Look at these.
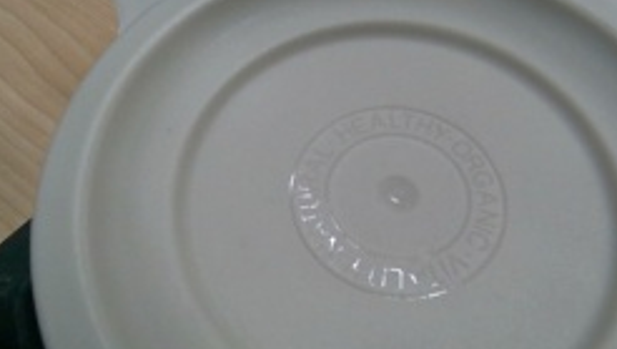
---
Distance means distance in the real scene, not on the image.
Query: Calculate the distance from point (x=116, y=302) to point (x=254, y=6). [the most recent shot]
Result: The estimated distance from point (x=254, y=6) to point (x=116, y=302) is 4.8 cm.
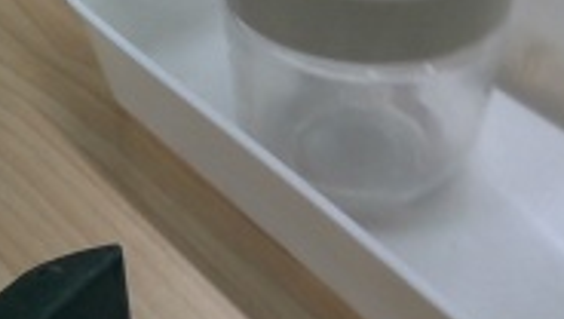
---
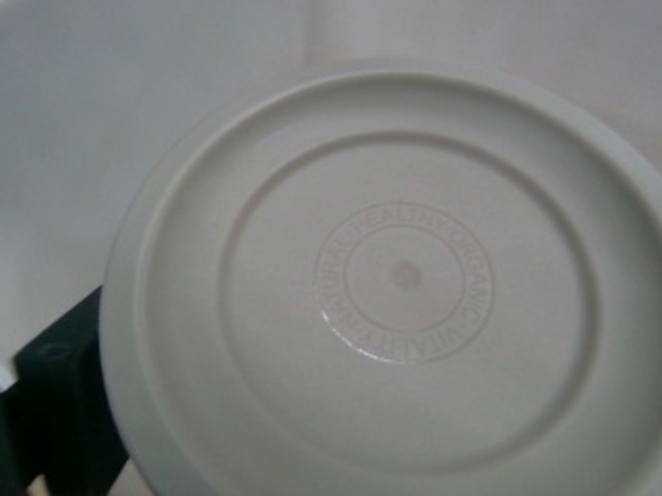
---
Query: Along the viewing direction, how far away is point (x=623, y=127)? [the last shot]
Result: The distance from the camera to point (x=623, y=127) is 11.3 cm.
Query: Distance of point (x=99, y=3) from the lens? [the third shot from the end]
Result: Point (x=99, y=3) appears at a camera distance of 30.0 cm.
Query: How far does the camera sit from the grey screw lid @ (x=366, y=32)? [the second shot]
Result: The estimated depth of the grey screw lid @ (x=366, y=32) from the camera is 15.9 cm.
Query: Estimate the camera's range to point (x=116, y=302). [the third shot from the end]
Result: Point (x=116, y=302) sits 6.3 cm from the camera.
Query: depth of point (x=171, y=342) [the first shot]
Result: The z-distance from the camera to point (x=171, y=342) is 6.3 cm.
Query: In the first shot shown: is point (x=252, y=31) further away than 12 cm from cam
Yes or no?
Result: no
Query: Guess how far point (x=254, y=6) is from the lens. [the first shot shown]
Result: Measured from the camera, point (x=254, y=6) is 8.4 cm away.
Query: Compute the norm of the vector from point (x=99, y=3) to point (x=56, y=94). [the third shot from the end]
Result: The real-world distance between point (x=99, y=3) and point (x=56, y=94) is approximately 6.9 cm.
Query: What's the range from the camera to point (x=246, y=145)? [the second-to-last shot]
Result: From the lens, point (x=246, y=145) is about 17.6 cm away.
